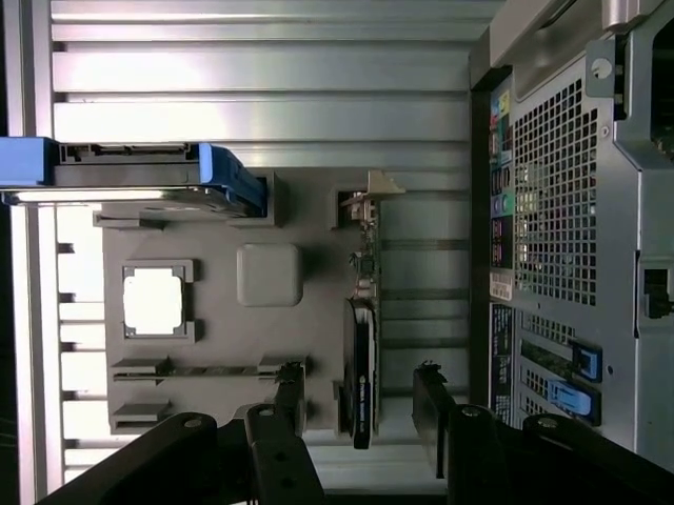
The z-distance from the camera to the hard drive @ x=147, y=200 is 7.2 inches.
